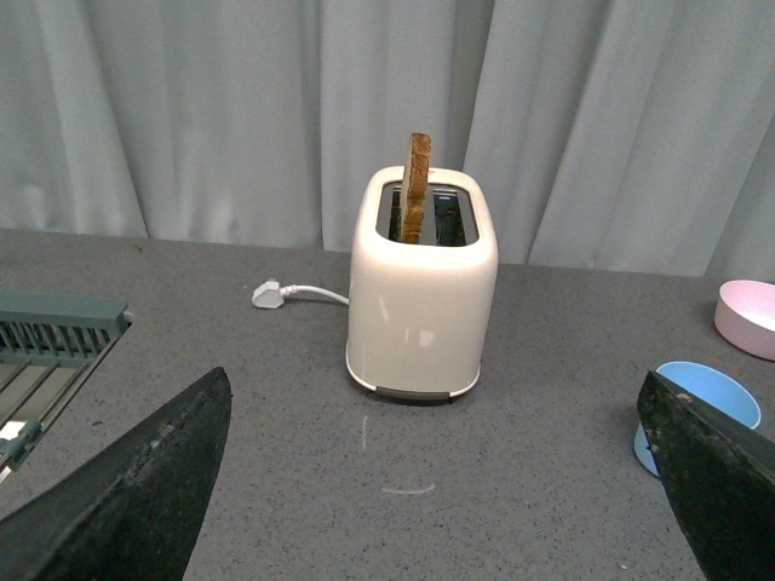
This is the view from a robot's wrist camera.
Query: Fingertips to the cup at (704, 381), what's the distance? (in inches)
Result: about 16.4 in
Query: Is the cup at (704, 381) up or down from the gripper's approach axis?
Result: down
